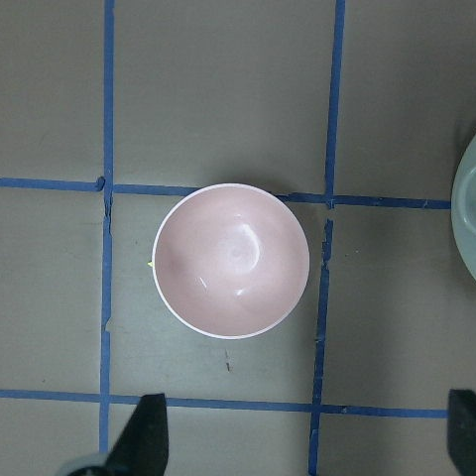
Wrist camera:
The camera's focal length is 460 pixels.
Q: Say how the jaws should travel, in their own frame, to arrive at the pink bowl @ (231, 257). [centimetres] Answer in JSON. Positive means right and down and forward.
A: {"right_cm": -5.3, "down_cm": -0.3, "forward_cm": 33.6}
